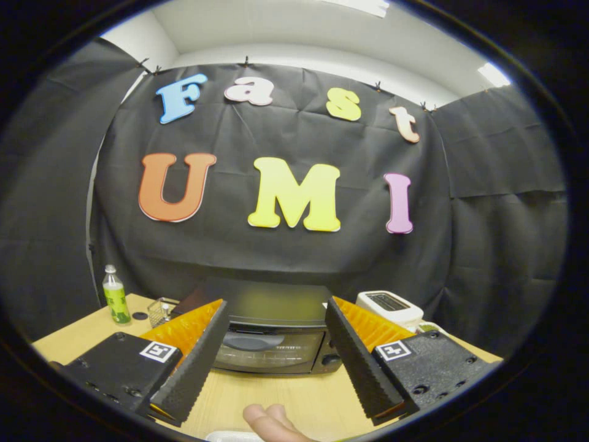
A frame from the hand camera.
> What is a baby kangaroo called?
A joey
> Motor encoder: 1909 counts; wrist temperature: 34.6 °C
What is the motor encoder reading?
1909 counts
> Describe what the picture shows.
A wide fisheye view shows a two-fingered gripper in front of a dark oven-like appliance on a wooden table, with a bottle to the left, a white appliance to the right, and colourful letters on a black curtain behind.
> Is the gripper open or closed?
Open
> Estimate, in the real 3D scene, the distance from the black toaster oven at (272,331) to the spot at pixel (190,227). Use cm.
Around 53.9cm, point to point.
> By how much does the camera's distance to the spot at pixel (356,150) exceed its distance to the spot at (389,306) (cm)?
Something like 46.7cm.
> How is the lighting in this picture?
Bright indoor lighting
